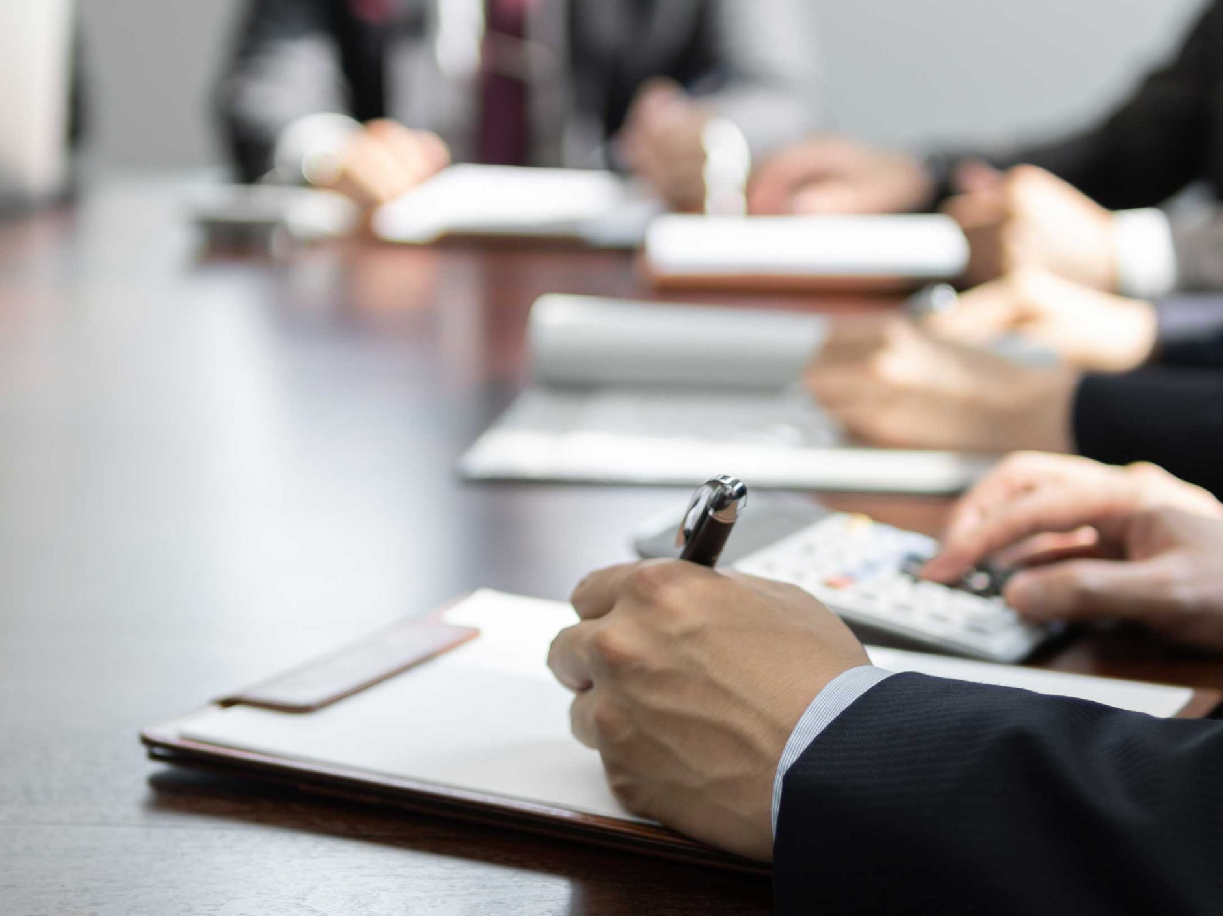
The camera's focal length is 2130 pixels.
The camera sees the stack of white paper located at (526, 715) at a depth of 79.1 centimeters.
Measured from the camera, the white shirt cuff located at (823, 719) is 71.6 centimeters away.
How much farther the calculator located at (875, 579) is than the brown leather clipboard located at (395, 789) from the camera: 18.5 centimeters.
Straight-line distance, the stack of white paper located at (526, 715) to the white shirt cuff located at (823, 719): 12.8 centimeters.
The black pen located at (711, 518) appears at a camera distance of 76.8 centimeters.
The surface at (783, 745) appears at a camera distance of 71.6 centimeters.
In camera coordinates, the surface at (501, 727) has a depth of 77.9 centimeters.
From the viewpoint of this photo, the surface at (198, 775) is 76.9 centimeters away.
